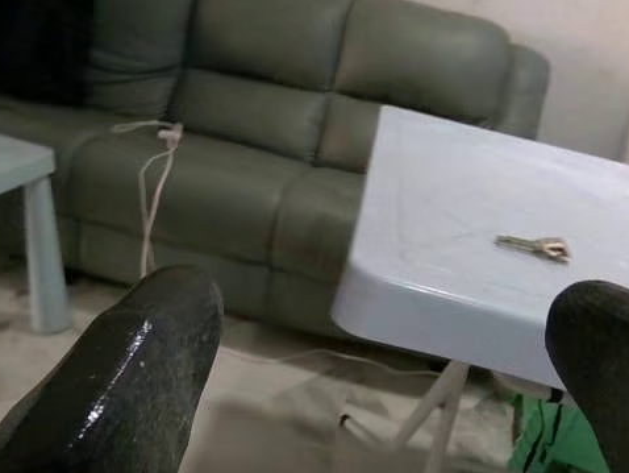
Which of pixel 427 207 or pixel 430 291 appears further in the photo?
pixel 427 207

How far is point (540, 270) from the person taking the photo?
1.306ft

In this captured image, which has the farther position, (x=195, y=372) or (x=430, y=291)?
(x=430, y=291)

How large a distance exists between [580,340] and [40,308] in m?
1.29

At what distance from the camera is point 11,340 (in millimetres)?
1180

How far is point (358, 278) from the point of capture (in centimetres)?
33.0

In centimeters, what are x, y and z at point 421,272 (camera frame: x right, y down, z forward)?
(7.1, 2.4, 34.8)

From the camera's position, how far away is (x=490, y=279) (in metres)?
0.36

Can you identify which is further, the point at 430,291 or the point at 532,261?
the point at 532,261

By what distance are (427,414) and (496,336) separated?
0.54 metres

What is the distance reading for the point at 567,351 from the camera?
0.302ft

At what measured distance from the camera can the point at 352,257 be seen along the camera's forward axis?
1.151 ft

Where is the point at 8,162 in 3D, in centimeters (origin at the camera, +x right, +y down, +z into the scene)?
(-56.1, -13.4, 101.2)

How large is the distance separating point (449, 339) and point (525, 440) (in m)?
0.87

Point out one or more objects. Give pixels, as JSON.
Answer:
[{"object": "black bag", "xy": [17, 28]}]

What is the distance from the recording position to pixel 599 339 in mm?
82

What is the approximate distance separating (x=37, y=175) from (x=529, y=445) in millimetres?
1109

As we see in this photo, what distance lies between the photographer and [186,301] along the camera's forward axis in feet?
0.29
